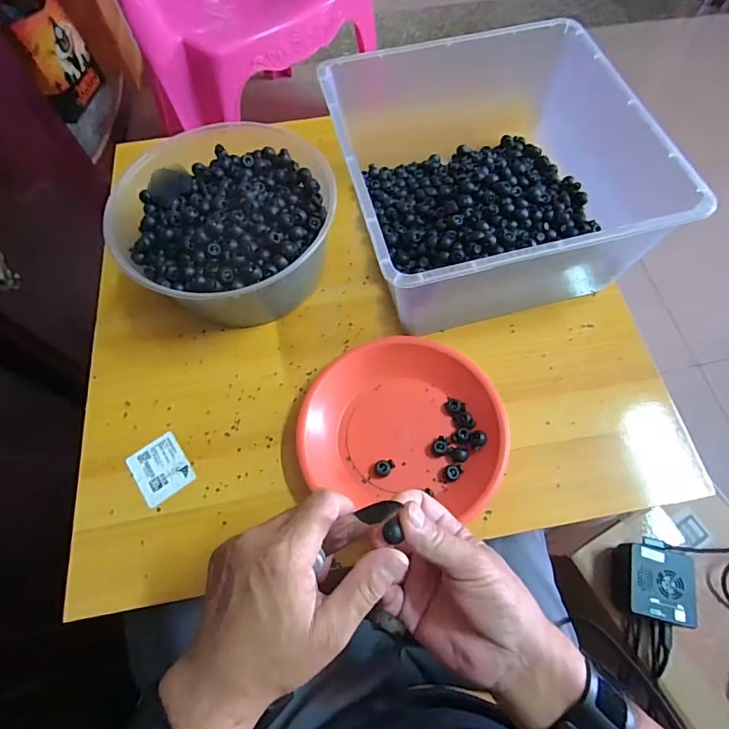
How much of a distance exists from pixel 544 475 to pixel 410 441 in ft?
0.440

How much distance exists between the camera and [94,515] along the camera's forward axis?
0.435m

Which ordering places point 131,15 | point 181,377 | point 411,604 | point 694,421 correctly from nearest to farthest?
point 411,604 → point 181,377 → point 131,15 → point 694,421

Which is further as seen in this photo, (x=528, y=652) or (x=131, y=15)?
(x=131, y=15)

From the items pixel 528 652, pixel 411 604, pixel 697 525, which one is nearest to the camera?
pixel 528 652

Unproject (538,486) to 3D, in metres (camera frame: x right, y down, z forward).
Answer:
(0.167, 0.117, 0.424)

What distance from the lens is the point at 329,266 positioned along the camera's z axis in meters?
0.538

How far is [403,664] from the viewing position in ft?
1.395

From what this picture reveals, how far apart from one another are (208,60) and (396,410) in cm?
82.1

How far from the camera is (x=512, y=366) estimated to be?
472 mm

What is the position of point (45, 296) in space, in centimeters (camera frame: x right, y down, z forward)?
(-38.3, -8.2, 55.9)

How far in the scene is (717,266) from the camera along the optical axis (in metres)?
1.700

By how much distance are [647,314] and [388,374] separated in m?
0.868

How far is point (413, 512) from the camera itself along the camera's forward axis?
0.291m

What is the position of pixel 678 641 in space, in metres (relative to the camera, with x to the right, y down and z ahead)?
(0.368, 0.324, 0.510)

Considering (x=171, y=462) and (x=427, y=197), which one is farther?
(x=427, y=197)

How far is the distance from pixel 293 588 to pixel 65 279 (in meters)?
0.538

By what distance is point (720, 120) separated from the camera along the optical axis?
148.2 cm

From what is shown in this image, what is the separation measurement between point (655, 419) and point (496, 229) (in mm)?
253

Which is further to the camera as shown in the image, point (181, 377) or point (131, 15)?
point (131, 15)

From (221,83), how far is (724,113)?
5.370 ft

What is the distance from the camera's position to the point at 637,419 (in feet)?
1.427

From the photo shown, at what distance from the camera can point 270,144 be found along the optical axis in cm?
51.0
